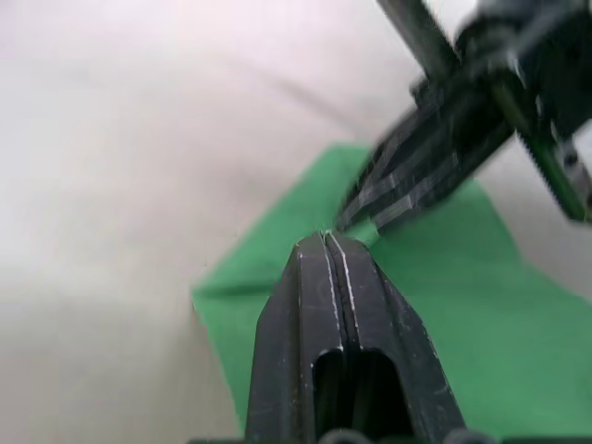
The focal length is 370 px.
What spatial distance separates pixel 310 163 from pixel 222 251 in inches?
2.64

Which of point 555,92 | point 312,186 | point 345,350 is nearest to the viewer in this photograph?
point 345,350

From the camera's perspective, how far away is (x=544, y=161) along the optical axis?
0.13m

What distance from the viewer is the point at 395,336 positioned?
6.0 centimetres

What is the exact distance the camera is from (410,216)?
0.14 m

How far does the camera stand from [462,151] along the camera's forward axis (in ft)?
0.43

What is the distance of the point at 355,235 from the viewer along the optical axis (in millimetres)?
138

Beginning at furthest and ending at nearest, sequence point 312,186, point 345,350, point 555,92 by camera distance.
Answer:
point 312,186
point 555,92
point 345,350

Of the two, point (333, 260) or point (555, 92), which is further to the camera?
point (555, 92)

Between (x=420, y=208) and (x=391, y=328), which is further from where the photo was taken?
(x=420, y=208)

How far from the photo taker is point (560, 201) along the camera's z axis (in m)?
0.14

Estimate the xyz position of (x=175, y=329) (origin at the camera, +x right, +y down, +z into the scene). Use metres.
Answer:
(-0.040, 0.036, 0.119)

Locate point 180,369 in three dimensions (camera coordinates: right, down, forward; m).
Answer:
(-0.036, 0.046, 0.113)

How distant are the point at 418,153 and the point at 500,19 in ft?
0.17

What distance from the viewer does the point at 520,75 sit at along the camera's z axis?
0.11m

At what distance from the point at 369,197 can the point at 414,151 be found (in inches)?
0.92

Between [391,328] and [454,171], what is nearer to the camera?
[391,328]

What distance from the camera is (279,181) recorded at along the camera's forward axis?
0.556ft

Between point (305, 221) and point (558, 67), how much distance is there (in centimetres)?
9.9

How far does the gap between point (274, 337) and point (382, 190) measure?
88mm

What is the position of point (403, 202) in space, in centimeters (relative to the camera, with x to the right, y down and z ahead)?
(4.0, -0.7, 13.6)

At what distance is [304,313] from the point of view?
0.201 feet
